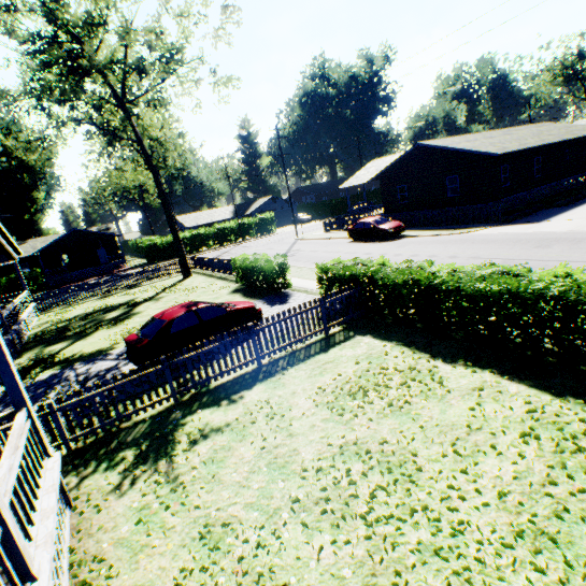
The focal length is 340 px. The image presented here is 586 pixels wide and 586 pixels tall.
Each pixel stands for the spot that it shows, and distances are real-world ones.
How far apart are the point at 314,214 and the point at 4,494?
6917 cm

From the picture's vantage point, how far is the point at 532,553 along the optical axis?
4.08 meters

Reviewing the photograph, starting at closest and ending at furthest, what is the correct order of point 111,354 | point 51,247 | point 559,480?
point 559,480 → point 111,354 → point 51,247

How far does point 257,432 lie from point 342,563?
122 inches

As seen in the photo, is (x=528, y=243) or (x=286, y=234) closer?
(x=528, y=243)

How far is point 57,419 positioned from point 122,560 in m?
3.90

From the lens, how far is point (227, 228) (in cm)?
5027

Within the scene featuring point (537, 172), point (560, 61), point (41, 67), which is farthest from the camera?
point (560, 61)

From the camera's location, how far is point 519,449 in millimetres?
5436

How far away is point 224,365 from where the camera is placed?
10.5m

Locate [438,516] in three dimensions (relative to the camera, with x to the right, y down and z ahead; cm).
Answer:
(189, 293, 460)

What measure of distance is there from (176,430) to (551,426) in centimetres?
713

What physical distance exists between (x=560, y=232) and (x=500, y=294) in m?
13.8

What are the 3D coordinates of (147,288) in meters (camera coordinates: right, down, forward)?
(-11.57, -0.33, 26.74)

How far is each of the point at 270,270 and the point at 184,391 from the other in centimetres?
878

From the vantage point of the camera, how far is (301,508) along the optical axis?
5.15 meters

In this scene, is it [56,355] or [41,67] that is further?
[41,67]

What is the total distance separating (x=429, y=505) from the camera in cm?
485

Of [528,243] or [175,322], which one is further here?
[528,243]

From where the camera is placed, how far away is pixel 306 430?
684 centimetres

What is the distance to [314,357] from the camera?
32.3ft

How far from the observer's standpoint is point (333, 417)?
7.08 meters

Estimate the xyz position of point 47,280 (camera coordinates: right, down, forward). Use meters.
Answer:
(-32.81, -1.70, 44.32)
